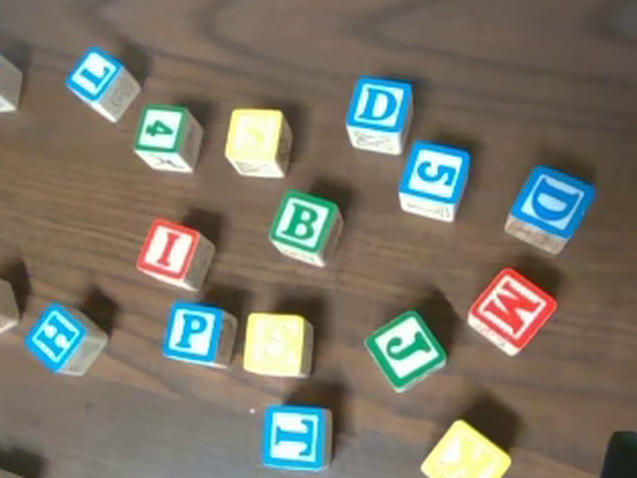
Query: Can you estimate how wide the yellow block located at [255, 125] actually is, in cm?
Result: 3.0cm
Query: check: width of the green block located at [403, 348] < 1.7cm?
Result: Nope
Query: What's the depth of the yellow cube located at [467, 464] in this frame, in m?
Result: 0.306m
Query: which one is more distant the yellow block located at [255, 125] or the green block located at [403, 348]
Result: The yellow block
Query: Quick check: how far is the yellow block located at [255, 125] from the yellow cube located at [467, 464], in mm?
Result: 211mm
